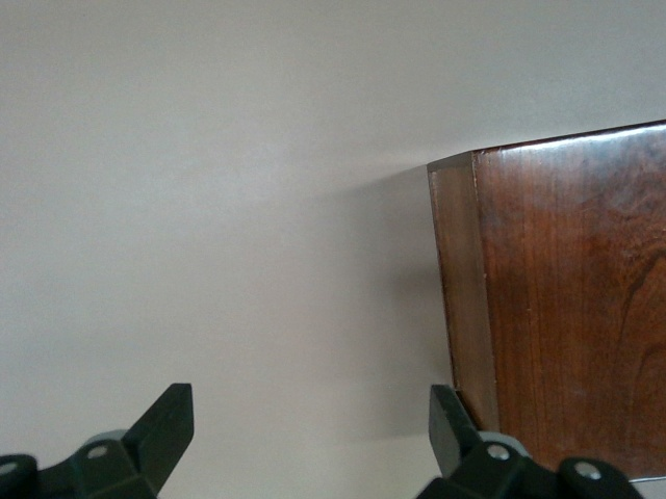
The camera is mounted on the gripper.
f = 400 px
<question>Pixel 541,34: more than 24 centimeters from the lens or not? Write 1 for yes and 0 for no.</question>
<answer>1</answer>
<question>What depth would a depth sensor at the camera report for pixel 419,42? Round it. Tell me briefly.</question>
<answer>Looks like 54 centimeters.</answer>
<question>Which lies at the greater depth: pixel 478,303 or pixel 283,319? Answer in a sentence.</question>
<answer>It would be pixel 283,319.</answer>
